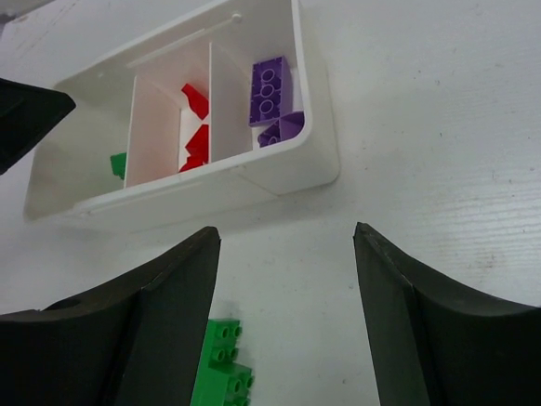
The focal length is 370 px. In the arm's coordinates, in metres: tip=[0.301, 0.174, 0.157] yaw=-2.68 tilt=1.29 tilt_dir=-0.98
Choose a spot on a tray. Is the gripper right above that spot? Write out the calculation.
Tray: at (232, 188)
Going straight down, the gripper lands at: (373, 276)
Gap right in the picture ≈ -0.084 m
Gap up in the picture ≈ 0.063 m
Picture right, in the arm's axes = (cos(yaw), sin(yaw)) = (cos(-2.68), sin(-2.68)) = (-0.895, -0.445)
Picture up, in the arm's axes = (-sin(yaw), cos(yaw)) = (0.445, -0.895)
Move = gap right × picture right + gap up × picture up = -0.084 × (-0.895, -0.445) + 0.063 × (0.445, -0.895) = (0.103, -0.019) m
New position = tip + move = (0.301, 0.174) + (0.103, -0.019) = (0.404, 0.155) m
Length of the move = √(0.103² + (-0.019)²) = 0.105 m
Lined up (within 0.02 m)? 0.105 ≥ 0.02, so no
